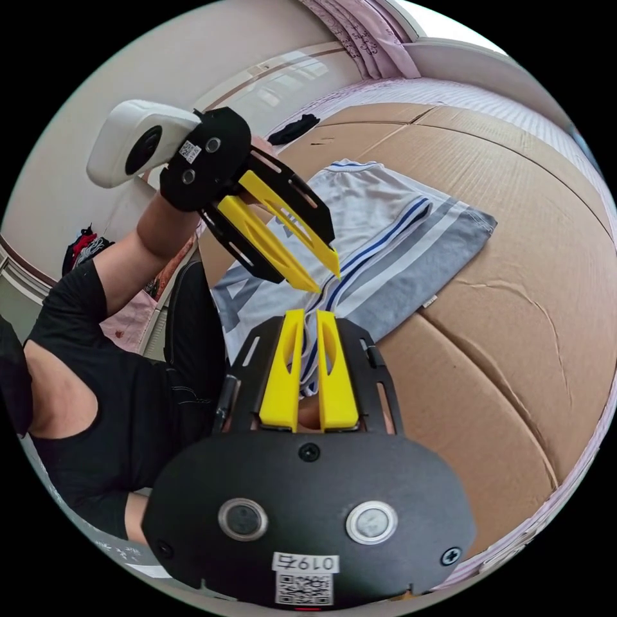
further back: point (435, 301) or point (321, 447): point (435, 301)
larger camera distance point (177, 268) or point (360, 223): point (177, 268)
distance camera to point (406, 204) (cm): 25.4
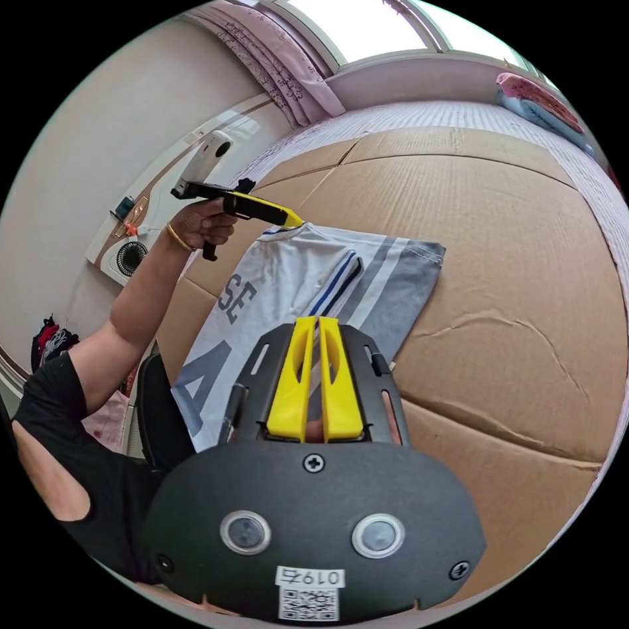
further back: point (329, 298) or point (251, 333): point (251, 333)
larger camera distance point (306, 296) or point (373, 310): point (306, 296)
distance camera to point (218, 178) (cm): 158.3
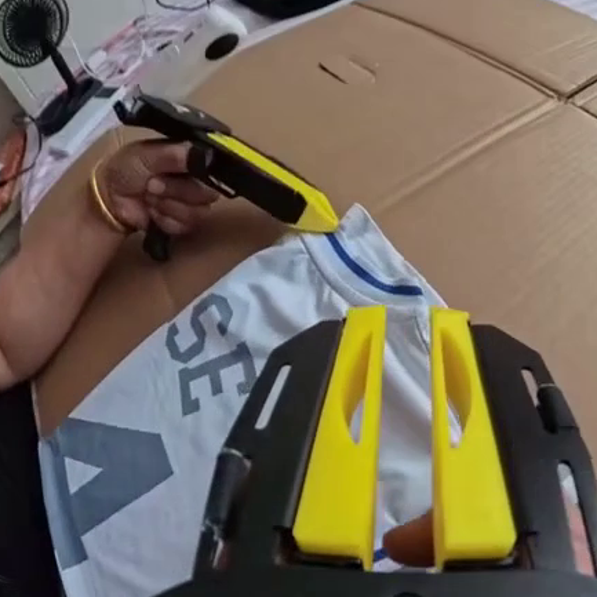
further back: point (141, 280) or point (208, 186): point (141, 280)
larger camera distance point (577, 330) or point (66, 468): point (66, 468)
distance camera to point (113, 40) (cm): 141.9
